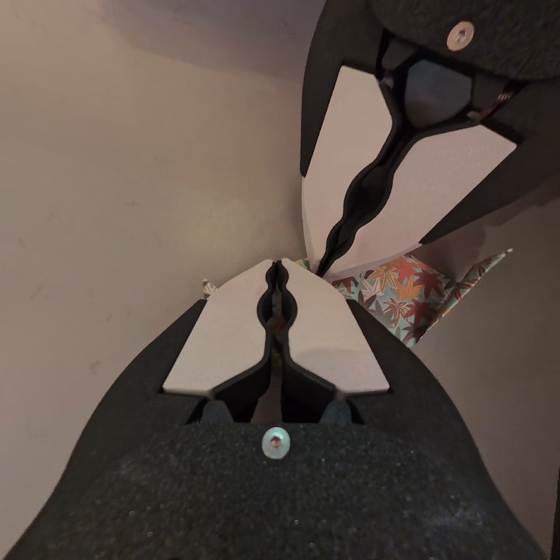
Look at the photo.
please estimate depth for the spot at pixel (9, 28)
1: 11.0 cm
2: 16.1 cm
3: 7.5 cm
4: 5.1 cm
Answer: 2: 16.1 cm
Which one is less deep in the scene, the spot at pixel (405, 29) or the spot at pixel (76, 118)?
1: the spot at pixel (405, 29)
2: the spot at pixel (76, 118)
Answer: 1: the spot at pixel (405, 29)
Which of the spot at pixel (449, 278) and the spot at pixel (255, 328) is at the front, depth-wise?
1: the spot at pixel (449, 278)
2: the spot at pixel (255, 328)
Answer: 2: the spot at pixel (255, 328)
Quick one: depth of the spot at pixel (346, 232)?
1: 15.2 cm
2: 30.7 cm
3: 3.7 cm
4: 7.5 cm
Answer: 1: 15.2 cm
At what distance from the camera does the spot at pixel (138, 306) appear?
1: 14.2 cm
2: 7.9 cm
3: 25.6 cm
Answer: 1: 14.2 cm
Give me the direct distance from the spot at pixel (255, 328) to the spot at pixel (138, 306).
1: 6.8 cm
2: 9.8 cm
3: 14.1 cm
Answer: 2: 9.8 cm
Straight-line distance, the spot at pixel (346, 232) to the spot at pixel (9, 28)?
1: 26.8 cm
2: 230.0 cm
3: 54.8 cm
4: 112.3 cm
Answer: 1: 26.8 cm
